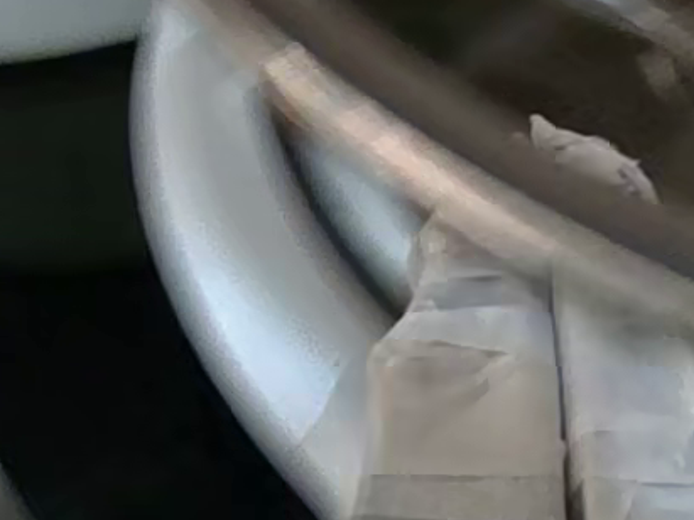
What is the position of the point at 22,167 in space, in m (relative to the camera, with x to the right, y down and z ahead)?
(-0.108, -0.031, 0.373)

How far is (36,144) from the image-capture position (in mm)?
380

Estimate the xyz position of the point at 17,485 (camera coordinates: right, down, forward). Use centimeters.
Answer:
(-8.4, 5.8, 29.0)

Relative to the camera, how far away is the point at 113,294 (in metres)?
0.33

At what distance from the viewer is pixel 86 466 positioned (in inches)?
11.45

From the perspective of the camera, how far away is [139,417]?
0.984ft

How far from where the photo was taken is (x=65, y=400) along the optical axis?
1.003 feet

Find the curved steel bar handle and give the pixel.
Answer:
[448, 119]

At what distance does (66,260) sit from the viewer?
1.118 feet

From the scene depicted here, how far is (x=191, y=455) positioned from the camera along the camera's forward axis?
0.29 m

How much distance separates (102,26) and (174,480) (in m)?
0.20

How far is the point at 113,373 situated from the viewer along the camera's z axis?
1.017 feet
